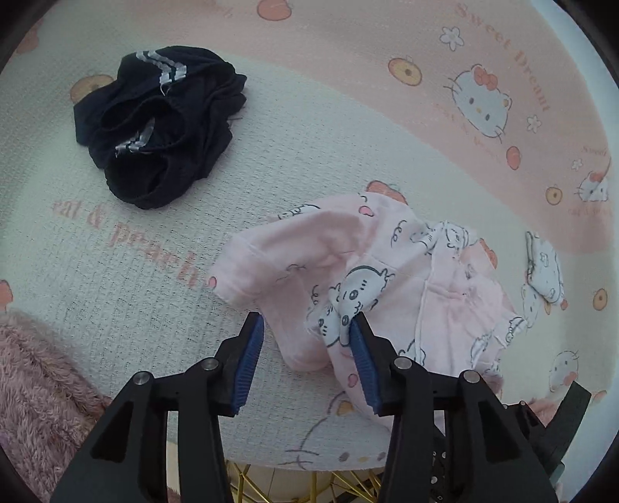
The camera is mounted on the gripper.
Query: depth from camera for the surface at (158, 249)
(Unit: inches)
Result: 6.1 inches
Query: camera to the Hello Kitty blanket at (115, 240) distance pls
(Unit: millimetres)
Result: 143 millimetres
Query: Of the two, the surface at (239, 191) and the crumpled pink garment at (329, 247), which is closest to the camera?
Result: the crumpled pink garment at (329, 247)
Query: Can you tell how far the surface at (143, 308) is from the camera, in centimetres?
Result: 14.0 centimetres
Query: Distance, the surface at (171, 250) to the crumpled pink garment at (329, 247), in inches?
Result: 4.5 inches
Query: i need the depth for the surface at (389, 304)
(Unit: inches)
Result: 4.9 inches
